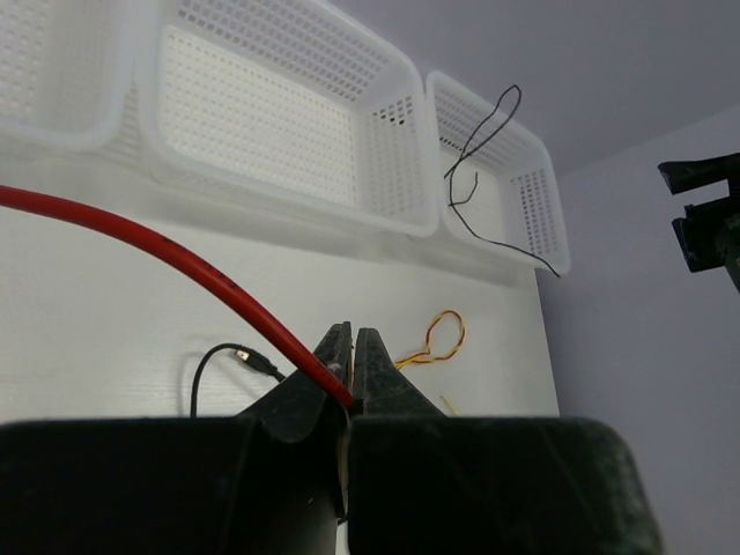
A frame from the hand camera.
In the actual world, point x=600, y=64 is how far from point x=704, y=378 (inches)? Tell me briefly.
It's about 20.6 in.

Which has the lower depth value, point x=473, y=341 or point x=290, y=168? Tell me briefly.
It's point x=290, y=168.

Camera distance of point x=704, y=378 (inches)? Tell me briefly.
It's 28.7 in away.

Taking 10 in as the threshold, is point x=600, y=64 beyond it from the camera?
yes

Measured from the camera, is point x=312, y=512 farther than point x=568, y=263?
no

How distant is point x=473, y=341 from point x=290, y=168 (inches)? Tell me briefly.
Approximately 15.3 in.

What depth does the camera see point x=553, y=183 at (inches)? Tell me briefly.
32.7 in, roughly.

